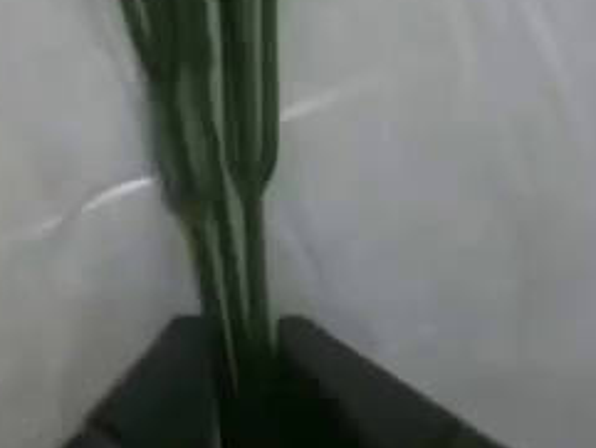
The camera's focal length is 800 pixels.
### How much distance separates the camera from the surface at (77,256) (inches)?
It's 4.0 in away.

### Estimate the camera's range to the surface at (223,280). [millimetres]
Looks like 103 mm.

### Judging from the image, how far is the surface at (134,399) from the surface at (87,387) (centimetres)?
I get 2.8 cm.

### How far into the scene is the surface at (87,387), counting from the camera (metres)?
Approximately 0.102 m.

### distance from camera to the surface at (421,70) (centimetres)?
Maybe 11.5 cm.

